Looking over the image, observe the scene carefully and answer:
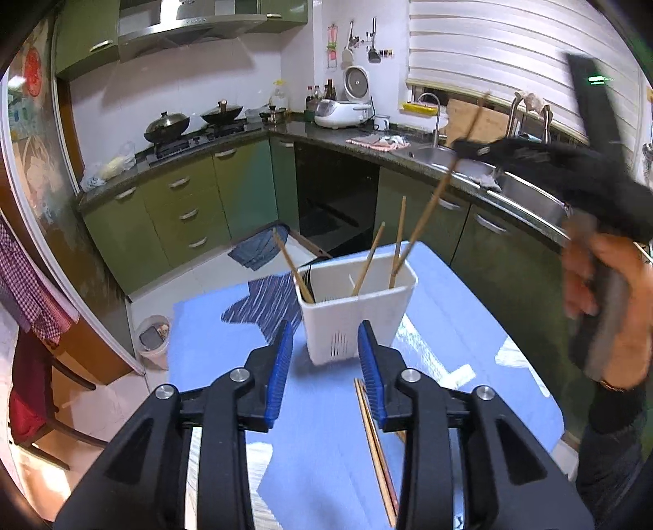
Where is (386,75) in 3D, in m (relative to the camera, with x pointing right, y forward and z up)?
(0.382, 1.176, 1.178)

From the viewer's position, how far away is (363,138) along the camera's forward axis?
1.102 metres

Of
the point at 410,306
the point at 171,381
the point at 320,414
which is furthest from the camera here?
the point at 410,306

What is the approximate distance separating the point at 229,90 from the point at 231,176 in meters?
0.845

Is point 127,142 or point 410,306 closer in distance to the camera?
point 410,306

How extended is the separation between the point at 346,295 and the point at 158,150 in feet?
5.156

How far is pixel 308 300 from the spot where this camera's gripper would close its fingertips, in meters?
0.162

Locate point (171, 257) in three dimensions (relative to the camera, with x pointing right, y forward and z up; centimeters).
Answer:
(-101.5, 145.0, 6.6)

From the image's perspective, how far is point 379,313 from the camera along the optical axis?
0.307m

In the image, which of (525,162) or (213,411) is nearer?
(213,411)

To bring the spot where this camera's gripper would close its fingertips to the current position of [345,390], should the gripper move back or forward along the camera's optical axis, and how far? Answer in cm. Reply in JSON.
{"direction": "forward", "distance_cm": 21.3}

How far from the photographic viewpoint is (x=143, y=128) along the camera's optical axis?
4.060 ft

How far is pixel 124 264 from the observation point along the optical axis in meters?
1.213

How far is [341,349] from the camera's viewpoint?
0.354 metres

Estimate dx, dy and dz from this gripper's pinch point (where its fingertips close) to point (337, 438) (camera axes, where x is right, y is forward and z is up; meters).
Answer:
(0.019, 0.157, -0.201)

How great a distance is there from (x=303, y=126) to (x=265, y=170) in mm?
397

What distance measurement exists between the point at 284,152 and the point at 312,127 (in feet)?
0.785

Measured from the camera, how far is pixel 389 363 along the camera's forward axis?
0.089 metres

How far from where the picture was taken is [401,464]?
9.83 inches

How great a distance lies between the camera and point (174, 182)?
1.206 metres

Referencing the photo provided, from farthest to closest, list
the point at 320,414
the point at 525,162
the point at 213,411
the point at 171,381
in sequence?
the point at 171,381 → the point at 320,414 → the point at 525,162 → the point at 213,411

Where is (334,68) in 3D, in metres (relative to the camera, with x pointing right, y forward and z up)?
(0.075, 1.393, 1.428)

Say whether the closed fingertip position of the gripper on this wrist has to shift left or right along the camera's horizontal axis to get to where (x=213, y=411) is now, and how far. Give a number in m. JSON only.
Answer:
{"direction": "left", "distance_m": 0.034}

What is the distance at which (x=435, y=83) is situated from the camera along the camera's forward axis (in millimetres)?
1053

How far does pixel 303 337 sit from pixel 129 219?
53.15 inches

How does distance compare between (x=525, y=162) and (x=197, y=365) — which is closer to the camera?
(x=525, y=162)

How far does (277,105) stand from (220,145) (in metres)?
0.827
